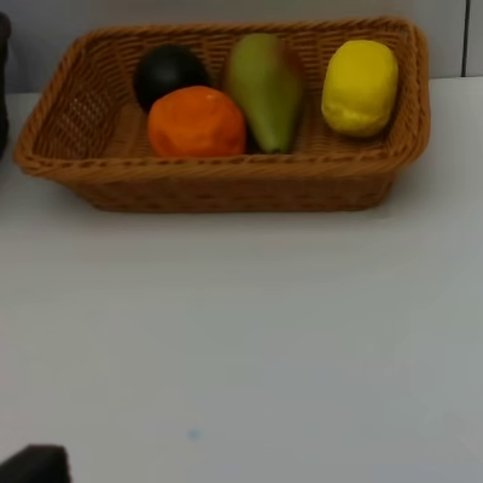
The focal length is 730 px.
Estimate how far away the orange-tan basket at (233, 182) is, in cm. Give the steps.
True size ≈ 29.3 cm
Edges: (24, 126), (430, 111)
Size in the image = sqrt((430 - 24)^2 + (126 - 111)^2) = 406 px
Distance = focal length * true size / size in the image = 730 * 29.3 / 406 = 52.7 cm
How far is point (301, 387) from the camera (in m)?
0.450
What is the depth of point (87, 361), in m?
0.475
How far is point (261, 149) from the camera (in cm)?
57.3
